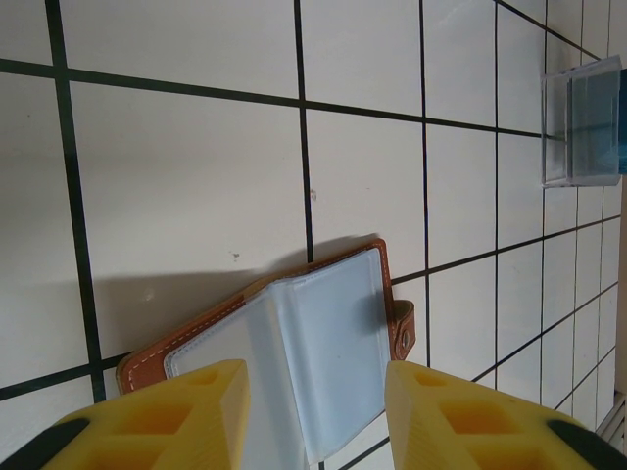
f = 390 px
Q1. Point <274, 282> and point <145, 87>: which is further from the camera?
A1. point <274, 282>

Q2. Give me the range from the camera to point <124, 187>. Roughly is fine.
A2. 0.14 m

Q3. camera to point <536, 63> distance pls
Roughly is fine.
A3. 0.35 m

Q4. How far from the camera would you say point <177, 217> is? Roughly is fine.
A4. 0.15 m

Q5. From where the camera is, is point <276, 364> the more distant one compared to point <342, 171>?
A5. nope

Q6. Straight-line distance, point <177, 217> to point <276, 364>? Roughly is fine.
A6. 0.08 m

